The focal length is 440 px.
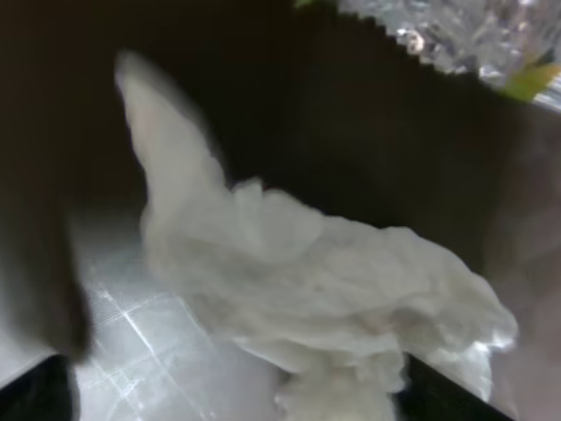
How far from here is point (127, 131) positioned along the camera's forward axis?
0.085 metres

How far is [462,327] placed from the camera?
0.098 meters

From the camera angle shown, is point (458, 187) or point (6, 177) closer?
point (6, 177)

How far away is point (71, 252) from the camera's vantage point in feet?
0.295

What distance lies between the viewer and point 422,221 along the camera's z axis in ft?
0.351

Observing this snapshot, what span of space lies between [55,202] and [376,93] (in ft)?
0.229

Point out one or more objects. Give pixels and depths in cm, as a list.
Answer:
- crumpled white tissue (332, 289): 9.0 cm

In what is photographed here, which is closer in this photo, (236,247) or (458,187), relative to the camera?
(236,247)

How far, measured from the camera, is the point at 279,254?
86 millimetres

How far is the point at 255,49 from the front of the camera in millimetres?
85

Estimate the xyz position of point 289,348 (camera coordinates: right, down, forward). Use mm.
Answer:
(2, 29, 92)

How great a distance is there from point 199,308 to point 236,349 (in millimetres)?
26

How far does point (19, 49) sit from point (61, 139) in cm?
1.7

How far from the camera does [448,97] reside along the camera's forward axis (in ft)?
0.322

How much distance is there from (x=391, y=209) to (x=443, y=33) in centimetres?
3.7

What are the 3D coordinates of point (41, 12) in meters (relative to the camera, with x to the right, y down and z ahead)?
(-0.043, -0.035, 0.074)

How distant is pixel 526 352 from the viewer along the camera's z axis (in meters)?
0.129
